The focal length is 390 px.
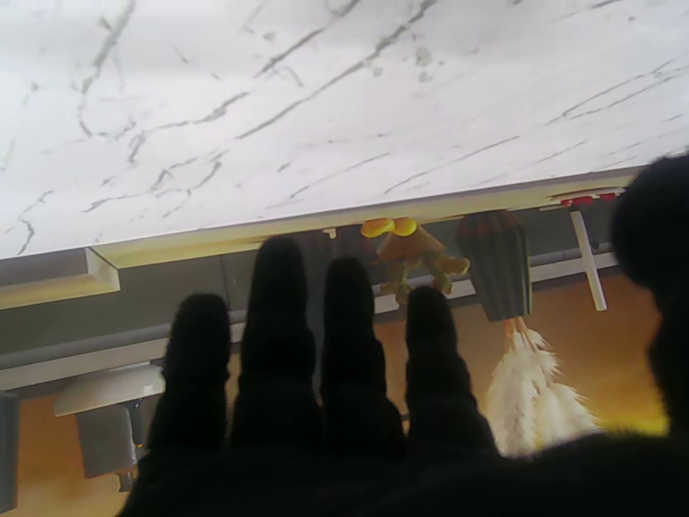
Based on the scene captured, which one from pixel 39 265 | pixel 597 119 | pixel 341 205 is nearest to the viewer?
pixel 597 119

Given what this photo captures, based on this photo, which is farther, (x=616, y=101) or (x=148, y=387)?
(x=148, y=387)

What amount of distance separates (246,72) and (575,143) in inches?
10.18

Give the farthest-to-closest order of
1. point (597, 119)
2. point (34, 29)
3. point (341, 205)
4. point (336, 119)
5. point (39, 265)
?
point (39, 265) > point (341, 205) > point (597, 119) > point (336, 119) > point (34, 29)

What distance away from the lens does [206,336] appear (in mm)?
111

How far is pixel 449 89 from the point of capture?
20.0cm

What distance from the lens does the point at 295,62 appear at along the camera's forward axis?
165 mm

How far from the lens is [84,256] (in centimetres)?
55.3

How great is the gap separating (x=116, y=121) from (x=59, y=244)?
0.776 feet

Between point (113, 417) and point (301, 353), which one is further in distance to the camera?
point (113, 417)

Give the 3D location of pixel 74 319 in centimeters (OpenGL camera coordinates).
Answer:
(-36.3, -8.2, -55.2)

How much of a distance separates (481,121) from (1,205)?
1.027 feet

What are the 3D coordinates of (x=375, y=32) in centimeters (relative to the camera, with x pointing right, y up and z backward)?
(1.3, 8.9, -15.3)

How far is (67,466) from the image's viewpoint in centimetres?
52.5

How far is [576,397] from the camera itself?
656 mm

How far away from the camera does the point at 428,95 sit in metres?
0.20

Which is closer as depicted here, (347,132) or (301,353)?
(301,353)

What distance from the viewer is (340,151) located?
25.7 cm

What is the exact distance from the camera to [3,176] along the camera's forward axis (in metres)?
0.23

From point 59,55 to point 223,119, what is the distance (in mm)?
70

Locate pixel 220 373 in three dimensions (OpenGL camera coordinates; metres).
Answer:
(-0.033, -0.031, -0.107)

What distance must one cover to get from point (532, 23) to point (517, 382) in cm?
61.7

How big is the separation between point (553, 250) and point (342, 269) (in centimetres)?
67.9
